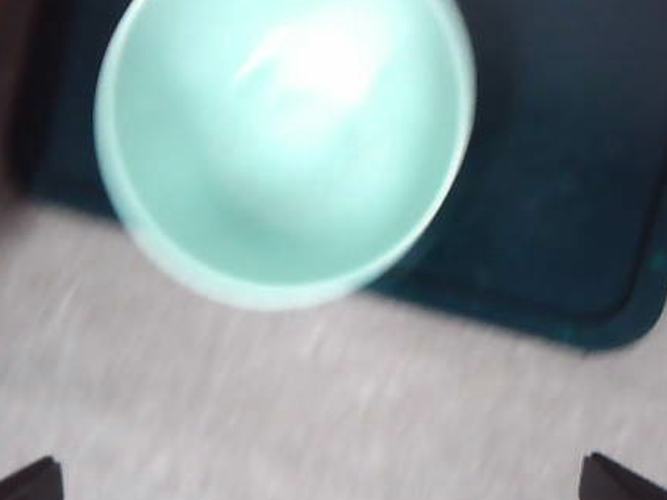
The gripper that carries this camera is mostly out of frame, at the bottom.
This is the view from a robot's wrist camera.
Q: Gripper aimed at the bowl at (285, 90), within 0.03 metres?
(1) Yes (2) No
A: (2) No
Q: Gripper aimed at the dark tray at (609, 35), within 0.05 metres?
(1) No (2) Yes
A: (1) No
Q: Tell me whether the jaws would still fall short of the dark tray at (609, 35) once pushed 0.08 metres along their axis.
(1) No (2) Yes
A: (2) Yes
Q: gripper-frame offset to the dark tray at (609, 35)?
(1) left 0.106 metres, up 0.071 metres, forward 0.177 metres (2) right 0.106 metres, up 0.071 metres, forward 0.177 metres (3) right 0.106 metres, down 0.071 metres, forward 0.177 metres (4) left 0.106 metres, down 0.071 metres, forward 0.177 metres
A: (2) right 0.106 metres, up 0.071 metres, forward 0.177 metres
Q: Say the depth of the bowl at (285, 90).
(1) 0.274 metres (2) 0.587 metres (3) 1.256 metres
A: (1) 0.274 metres
